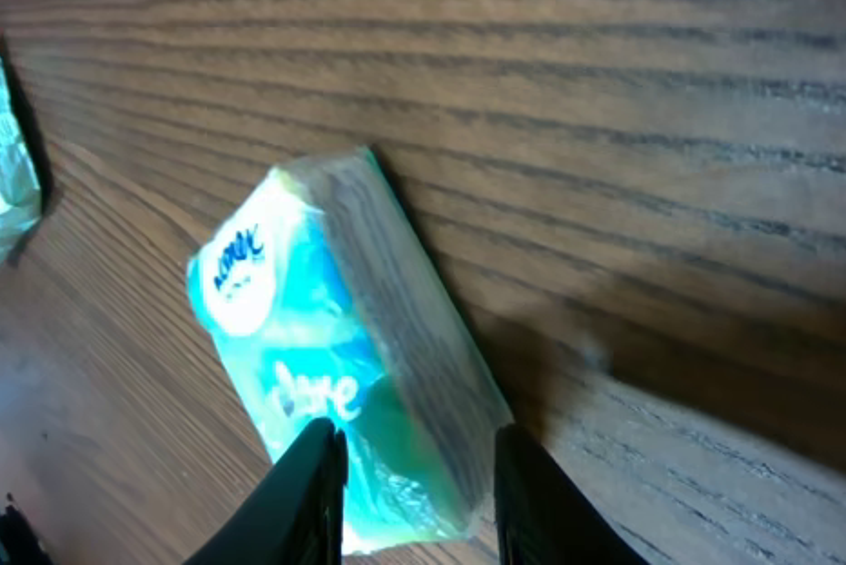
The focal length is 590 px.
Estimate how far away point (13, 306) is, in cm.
34.1
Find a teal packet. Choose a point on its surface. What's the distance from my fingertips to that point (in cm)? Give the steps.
Where the fingertips would meet: pixel (432, 452), depth: about 9.5 cm
Teal packet: pixel (324, 309), depth: about 10.3 cm
Ahead = object depth - fingertip depth = 10.3 - 9.5 = 0.8 cm
Right of the fingertips: about -1.9 cm
Down from the fingertips: about -2.2 cm
Total distance = sqrt(ahead^2 + right^2 + down^2) = sqrt(0.8^2 + (-1.9)^2 + (-2.2)^2) = 3.0 cm
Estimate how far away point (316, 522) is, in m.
0.074
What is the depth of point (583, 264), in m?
0.102
